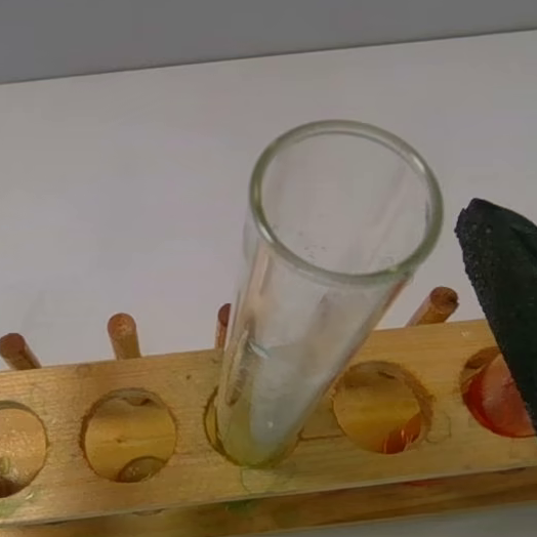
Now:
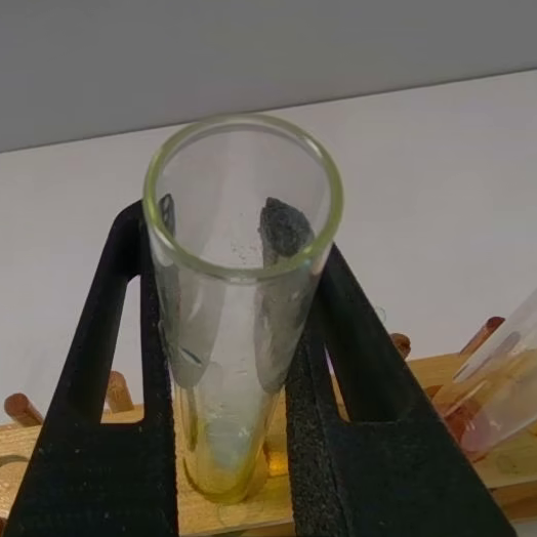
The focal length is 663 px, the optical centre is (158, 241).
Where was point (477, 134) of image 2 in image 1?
[509, 94]
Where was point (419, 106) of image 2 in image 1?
[449, 61]
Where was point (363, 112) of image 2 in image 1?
[389, 64]
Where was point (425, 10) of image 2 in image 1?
out of view
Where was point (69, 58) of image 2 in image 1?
out of view
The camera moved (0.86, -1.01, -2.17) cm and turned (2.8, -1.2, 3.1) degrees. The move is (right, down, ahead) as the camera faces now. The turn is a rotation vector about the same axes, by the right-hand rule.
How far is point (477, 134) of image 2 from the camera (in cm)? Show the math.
In image 1: (509, 94)
Lens distortion: small
Corrected for the turn = (509, 94) rotated by (-2.8, 1.2, -3.1) degrees = (516, 107)
Disparity in x = 516 − 477 = 39 px
Pixels from centre = 516 − 158 = 358 px
Depth = (focal length × move right − pixels from centre × move ahead) ÷ disparity = (663 × 0.86 − 358 × (-2.17)) ÷ 39 = (570.18 − (-776.86)) ÷ 39 = 1347.04 ÷ 39 = 34.5 cm
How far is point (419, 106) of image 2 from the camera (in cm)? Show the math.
In image 1: (449, 61)
Lens distortion: small
Corrected for the turn = (449, 61) rotated by (-2.8, 1.2, -3.1) degrees = (453, 78)
Disparity in x = 453 − 419 = 34 px
Pixels from centre = 453 − 158 = 295 px
Depth = (focal length × move right − pixels from centre × move ahead) ÷ disparity = (663 × 0.86 − 295 × (-2.17)) ÷ 34 = (570.18 − (-640.15)) ÷ 34 = 1210.33 ÷ 34 = 35.6 cm
